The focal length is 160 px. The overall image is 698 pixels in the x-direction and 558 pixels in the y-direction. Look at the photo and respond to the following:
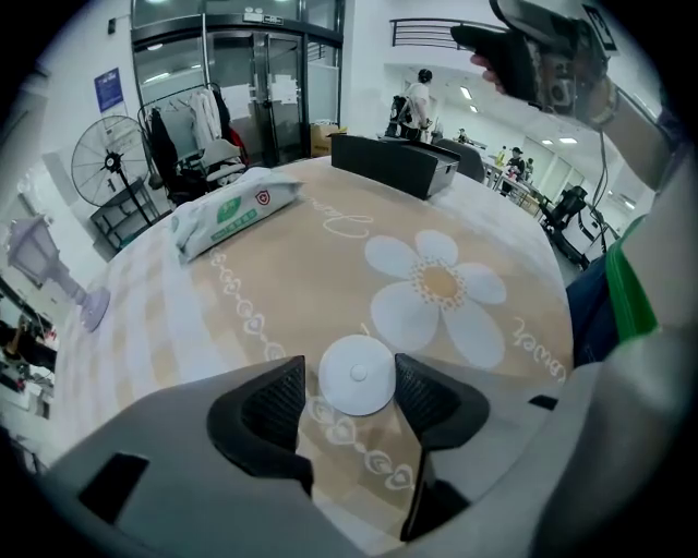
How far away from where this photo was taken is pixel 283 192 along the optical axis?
0.698ft

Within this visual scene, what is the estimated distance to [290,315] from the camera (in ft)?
0.429

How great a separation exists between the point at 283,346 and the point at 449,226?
0.911ft

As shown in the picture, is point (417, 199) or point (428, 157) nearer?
point (428, 157)

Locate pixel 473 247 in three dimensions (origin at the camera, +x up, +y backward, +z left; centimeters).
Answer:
(4.2, -20.7, -18.3)

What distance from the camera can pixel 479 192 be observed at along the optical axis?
38.2cm

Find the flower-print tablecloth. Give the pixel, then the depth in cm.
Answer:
(273, 274), 15.6 cm

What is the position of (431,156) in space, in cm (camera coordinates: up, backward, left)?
(20.1, -22.3, -13.7)

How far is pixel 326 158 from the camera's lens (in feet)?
1.407

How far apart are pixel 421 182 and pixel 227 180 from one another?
2692 mm

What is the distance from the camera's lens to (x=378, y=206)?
0.824 ft

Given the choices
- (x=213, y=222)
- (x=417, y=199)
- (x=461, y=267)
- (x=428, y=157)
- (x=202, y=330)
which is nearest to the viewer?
(x=202, y=330)

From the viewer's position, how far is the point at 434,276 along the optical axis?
168mm

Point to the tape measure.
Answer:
(358, 375)

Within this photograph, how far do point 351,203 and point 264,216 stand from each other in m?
0.134

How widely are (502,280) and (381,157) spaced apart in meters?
0.300

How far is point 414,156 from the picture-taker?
0.241 m

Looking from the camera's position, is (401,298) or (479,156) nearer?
(401,298)

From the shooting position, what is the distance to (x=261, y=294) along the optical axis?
0.140 metres
